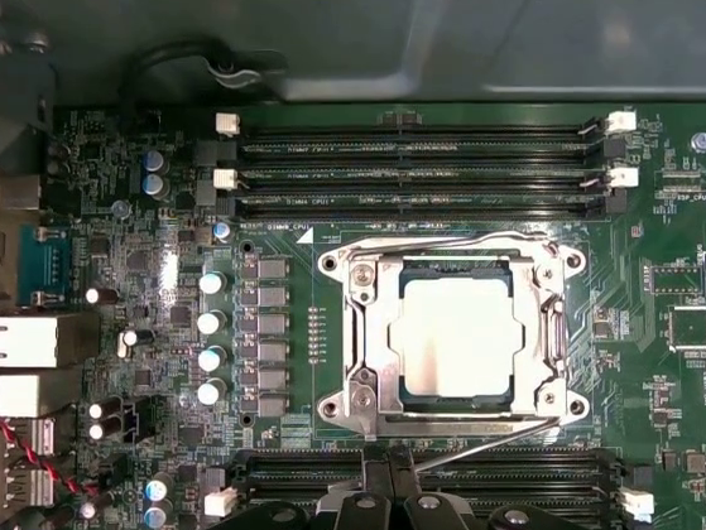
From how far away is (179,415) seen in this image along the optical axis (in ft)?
0.63

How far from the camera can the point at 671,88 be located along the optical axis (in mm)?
188

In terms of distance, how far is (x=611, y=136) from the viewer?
0.18 meters

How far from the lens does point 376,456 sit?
0.15 meters

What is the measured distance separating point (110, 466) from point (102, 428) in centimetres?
1.4

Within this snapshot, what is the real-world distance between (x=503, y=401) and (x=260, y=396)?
0.298 feet

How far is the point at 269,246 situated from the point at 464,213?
76mm

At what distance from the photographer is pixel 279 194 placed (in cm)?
19.3

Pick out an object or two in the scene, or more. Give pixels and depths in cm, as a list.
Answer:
- small flat silver-grey square cpu [457,336]: 18.4 cm
- thin silvery cpu cover [369,333]: 18.7 cm
- green board [668,382]: 19.1 cm

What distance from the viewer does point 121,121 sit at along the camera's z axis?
0.17m

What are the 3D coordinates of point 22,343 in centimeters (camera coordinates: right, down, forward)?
(-11.0, 2.6, 16.3)

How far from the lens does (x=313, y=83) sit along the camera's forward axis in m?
0.19

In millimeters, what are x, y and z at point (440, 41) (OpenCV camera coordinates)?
(27, -70, 154)

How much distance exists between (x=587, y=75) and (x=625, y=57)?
15 mm

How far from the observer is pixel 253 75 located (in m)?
0.17
